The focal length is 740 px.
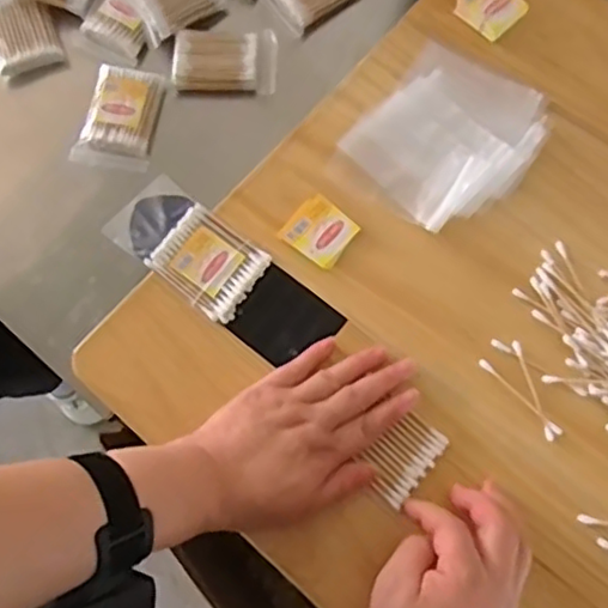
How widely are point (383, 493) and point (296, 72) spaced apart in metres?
0.423

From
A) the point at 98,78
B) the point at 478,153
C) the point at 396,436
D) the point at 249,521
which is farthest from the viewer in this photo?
the point at 98,78

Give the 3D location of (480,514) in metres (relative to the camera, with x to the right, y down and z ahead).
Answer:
(0.111, 0.132, 0.478)

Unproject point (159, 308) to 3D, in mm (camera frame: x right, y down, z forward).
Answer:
(-105, 3, 534)

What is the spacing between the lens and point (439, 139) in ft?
1.883

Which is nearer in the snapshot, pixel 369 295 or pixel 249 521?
pixel 249 521

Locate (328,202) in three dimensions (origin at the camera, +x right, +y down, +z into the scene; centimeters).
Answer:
(1.8, -7.7, 55.8)

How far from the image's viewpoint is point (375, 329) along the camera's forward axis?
54.3cm

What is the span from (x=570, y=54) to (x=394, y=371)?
316 mm

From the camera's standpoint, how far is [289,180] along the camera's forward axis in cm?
57.5

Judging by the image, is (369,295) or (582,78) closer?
(369,295)

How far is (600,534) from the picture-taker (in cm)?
51.0

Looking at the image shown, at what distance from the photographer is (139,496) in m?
0.413

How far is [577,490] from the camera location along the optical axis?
518mm

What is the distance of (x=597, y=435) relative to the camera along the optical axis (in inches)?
20.66

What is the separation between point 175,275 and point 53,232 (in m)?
0.138

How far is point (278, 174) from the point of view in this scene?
0.575 metres

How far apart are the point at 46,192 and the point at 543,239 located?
1.334 feet

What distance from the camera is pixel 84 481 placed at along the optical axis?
392 millimetres

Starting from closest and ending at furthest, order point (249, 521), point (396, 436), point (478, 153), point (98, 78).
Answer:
point (249, 521)
point (396, 436)
point (478, 153)
point (98, 78)

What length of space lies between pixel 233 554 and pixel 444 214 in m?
0.490

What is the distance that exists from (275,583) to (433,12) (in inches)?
24.13

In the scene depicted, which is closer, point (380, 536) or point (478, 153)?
point (380, 536)
